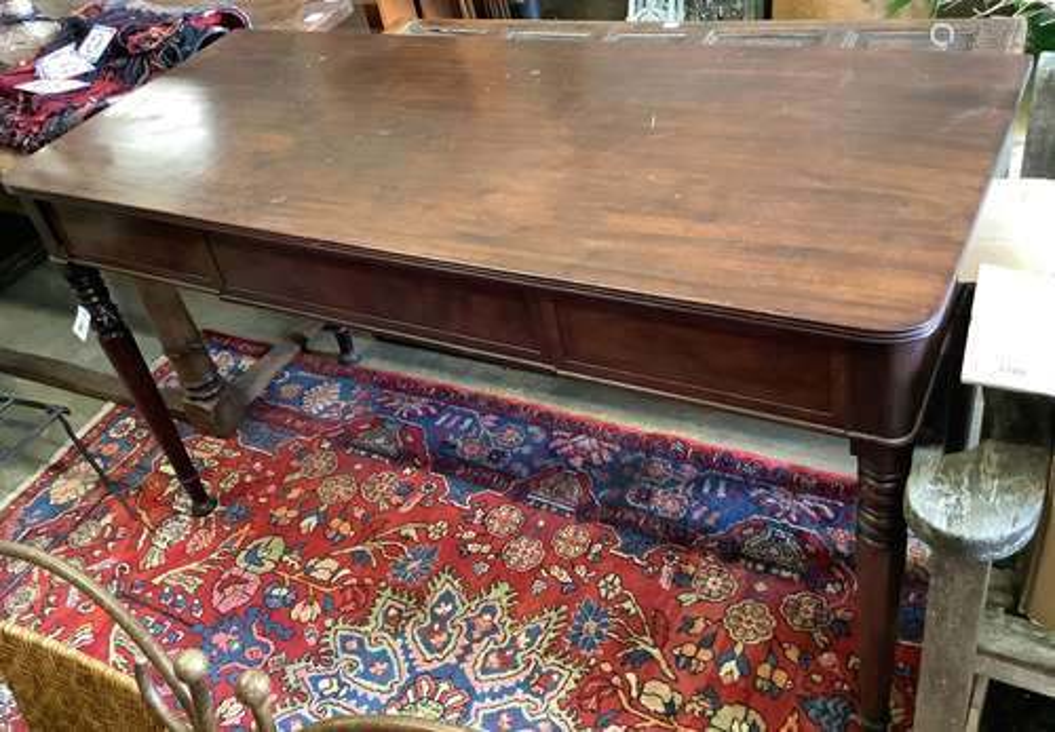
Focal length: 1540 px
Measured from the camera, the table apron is 2.32 meters away.
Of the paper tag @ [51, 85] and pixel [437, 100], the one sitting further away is the paper tag @ [51, 85].
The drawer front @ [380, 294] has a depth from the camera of 2.45 meters.
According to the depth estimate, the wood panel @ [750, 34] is 2.98 meters from the camera.
